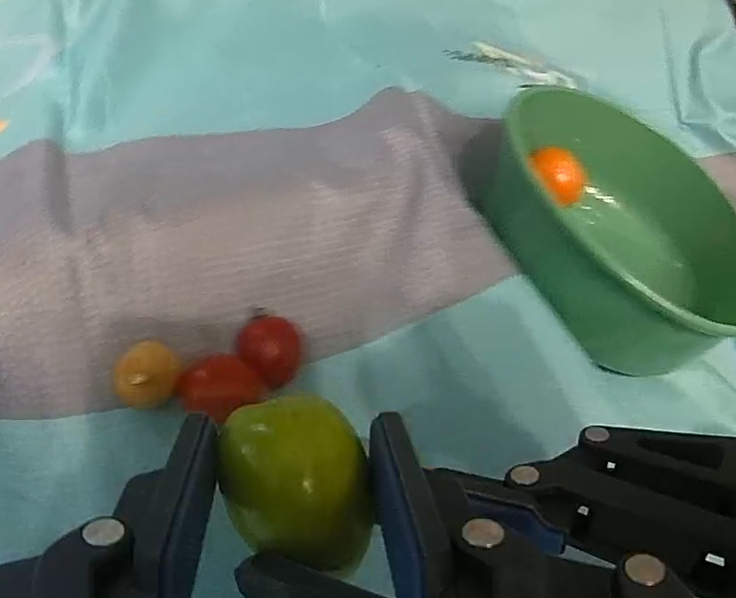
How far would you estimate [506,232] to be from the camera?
291mm

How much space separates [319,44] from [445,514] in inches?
16.34

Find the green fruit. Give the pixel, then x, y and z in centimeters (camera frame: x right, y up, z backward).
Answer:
[296,481], at (-1.3, -3.5, -10.1)

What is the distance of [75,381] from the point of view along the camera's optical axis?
0.191m

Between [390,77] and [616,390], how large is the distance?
28.4cm

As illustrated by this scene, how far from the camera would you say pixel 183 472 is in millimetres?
91

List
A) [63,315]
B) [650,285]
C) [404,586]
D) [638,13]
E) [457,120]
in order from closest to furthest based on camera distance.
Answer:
[404,586] < [63,315] < [650,285] < [457,120] < [638,13]

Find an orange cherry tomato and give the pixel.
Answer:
[558, 175]

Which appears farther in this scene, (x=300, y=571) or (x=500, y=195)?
(x=500, y=195)

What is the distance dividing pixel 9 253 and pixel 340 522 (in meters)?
0.179

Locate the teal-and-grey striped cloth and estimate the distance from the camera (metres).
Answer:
[86,6], 0.321 metres

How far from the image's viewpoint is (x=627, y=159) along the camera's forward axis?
1.224ft

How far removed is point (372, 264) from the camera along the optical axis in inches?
10.56

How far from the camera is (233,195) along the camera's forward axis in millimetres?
251

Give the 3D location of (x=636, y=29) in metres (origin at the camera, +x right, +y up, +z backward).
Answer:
(0.361, 0.344, -0.589)

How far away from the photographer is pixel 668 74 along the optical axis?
0.604 meters

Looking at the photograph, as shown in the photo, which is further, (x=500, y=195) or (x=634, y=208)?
(x=634, y=208)

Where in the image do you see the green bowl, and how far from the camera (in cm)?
[691,281], 35.6 cm

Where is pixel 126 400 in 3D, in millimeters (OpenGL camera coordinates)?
(-93, -40, -194)

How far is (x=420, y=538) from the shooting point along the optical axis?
7.9 centimetres

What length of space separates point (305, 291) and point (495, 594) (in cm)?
19.6
